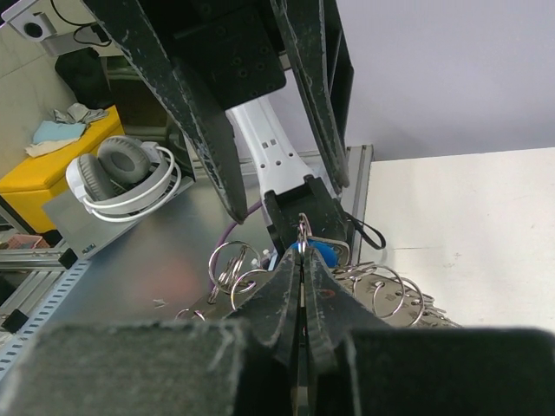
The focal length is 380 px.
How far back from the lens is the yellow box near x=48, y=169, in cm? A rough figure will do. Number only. 223
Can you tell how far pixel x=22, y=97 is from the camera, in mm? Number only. 2429
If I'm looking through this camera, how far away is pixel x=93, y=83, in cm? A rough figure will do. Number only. 266
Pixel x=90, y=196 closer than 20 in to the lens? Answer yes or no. No.
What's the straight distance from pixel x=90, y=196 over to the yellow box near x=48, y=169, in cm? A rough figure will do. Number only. 181
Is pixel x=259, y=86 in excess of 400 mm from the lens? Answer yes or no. No.
